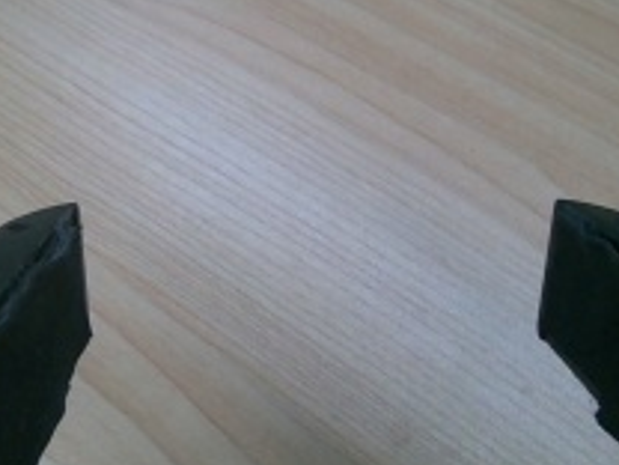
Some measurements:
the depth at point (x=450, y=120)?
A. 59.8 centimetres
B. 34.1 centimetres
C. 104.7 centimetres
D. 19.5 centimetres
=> D. 19.5 centimetres
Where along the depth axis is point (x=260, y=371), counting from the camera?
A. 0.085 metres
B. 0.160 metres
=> B. 0.160 metres
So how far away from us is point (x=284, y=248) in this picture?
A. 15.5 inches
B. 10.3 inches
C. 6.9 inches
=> C. 6.9 inches
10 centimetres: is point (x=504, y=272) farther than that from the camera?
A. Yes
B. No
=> A. Yes
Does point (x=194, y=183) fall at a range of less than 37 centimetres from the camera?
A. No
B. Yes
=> B. Yes
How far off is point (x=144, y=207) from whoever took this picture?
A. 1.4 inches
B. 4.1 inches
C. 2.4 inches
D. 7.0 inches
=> D. 7.0 inches
